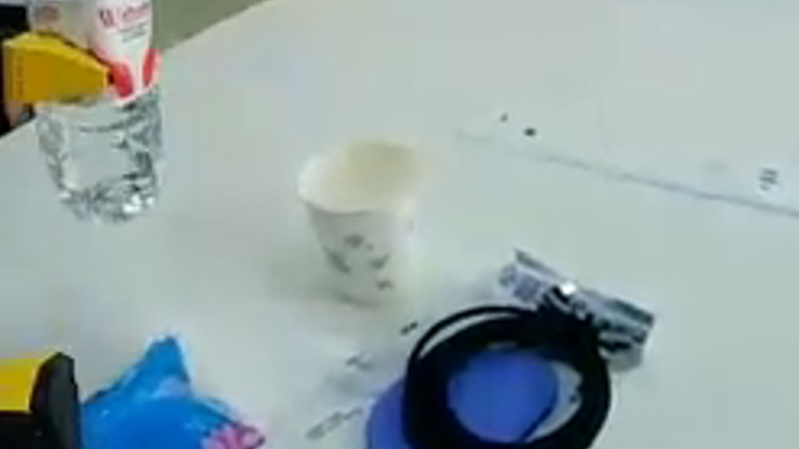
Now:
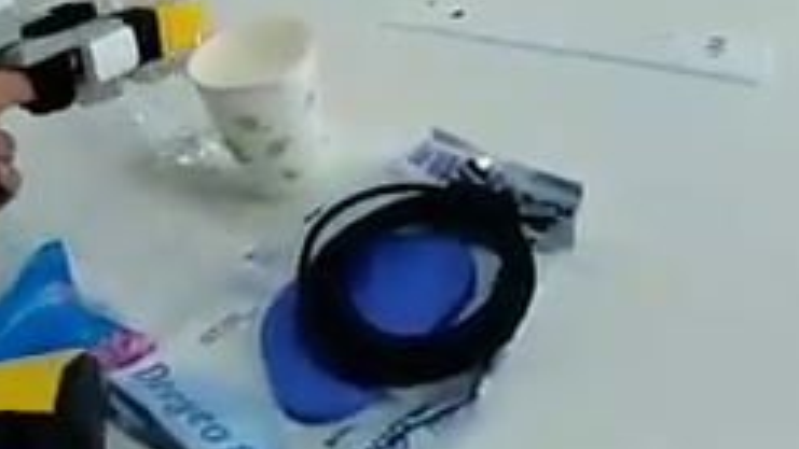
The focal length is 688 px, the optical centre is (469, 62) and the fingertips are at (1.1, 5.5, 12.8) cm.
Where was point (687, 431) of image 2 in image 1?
out of view
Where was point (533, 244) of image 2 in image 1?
[608, 364]
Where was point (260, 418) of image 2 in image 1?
out of view
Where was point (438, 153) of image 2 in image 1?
[523, 277]
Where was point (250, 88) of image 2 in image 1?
[359, 213]
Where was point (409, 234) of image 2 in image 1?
[499, 350]
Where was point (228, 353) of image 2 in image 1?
[334, 448]
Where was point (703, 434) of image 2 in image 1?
out of view
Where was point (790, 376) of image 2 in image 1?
out of view
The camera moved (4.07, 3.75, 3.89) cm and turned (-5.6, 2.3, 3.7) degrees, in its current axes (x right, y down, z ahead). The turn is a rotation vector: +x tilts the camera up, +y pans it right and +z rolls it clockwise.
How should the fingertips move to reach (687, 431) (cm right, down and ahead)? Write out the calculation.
Match in image 1: out of view, so can't triangulate
Depth ~ 22.8 cm
Right of the camera ~ 8.4 cm
Down from the camera ~ 14.2 cm
From the fingertips = (right, down, depth) - fingertips = (8.4, 14.2, 22.8) - (1.1, 5.5, 12.8) = (7.3, 8.7, 10.0) cm
Between the fingers? no
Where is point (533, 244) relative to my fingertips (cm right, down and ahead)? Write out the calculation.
Match in image 1: (608, 364)
Lens distortion: too large to triangulate
Depth ~ 32.0 cm
Right of the camera ~ 3.1 cm
Down from the camera ~ 8.7 cm
From the fingertips = (right, down, depth) - fingertips = (3.1, 8.7, 32.0) - (1.1, 5.5, 12.8) = (2.0, 3.2, 19.2) cm
Between the fingers? no
